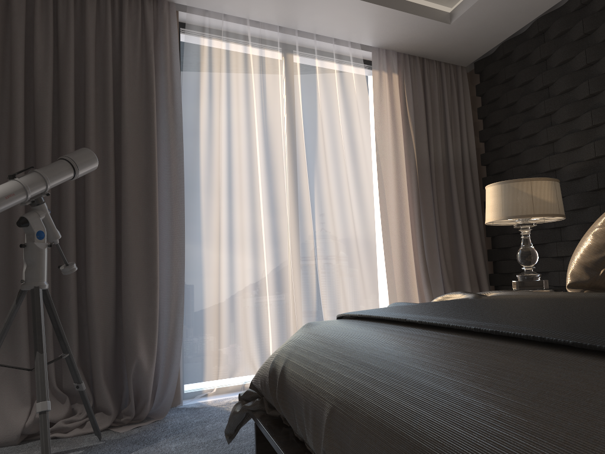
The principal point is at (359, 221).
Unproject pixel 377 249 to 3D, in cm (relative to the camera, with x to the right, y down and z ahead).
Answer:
(14, 21, 391)

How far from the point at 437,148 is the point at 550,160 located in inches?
38.9

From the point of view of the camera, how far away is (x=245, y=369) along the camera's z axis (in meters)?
3.31

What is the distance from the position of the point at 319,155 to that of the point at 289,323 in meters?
1.20

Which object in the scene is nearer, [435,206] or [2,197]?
[2,197]

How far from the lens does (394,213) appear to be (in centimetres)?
400

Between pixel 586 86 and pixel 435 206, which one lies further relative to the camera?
pixel 435 206

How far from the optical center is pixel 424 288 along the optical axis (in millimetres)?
3905

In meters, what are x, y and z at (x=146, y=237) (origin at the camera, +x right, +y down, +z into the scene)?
(-1.21, 0.09, 2.95)

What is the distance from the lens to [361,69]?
4.02 metres

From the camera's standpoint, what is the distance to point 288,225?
3518 mm

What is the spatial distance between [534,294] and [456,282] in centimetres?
242

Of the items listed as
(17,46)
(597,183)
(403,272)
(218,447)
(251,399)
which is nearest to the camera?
(251,399)

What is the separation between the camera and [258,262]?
11.1 ft

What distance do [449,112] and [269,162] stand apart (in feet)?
5.44

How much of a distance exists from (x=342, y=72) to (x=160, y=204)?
1.69 m

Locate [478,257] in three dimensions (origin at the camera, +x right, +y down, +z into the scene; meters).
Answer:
(0.97, 0.29, 4.24)

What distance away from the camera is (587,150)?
330cm

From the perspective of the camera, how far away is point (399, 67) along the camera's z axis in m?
4.21

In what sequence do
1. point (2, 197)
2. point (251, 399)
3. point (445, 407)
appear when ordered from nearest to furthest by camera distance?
1. point (445, 407)
2. point (251, 399)
3. point (2, 197)

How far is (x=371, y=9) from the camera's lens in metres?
3.48

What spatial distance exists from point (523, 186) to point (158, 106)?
2.24 meters

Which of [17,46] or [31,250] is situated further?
[17,46]
